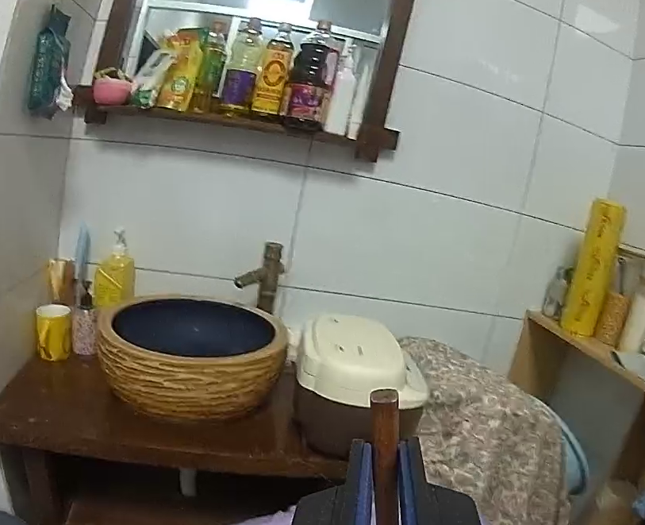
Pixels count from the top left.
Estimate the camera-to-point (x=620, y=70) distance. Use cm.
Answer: 121.0cm
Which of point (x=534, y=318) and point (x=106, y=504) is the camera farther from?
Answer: point (x=534, y=318)
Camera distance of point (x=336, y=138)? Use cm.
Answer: 106.9cm
